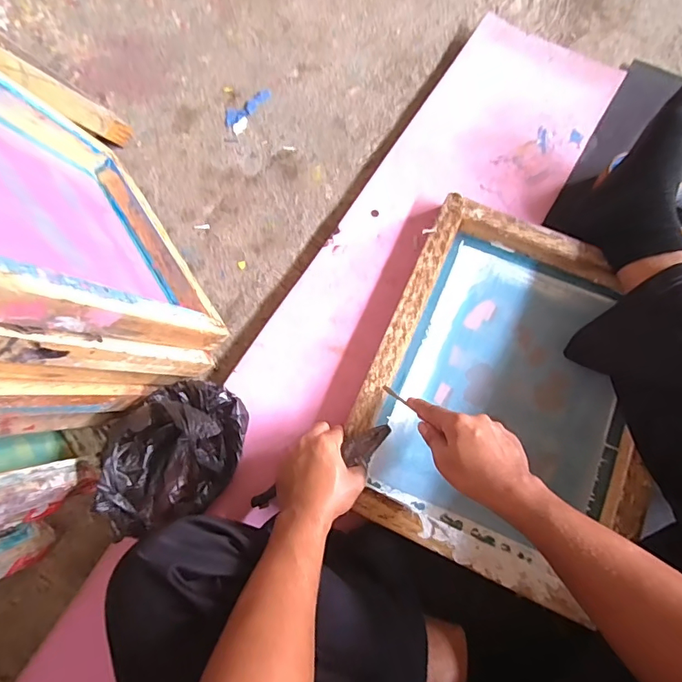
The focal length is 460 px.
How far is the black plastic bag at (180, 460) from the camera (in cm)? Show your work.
Edges: (173, 383), (172, 522)
Physical span ≈ 17.4 cm
Span in pixels = sqrt((173 - 172)^2 + (522 - 383)^2) = 139 px
Distance from the camera = focal length * physical span / span in pixels = 460 * 17.4 / 139 = 57.6 cm
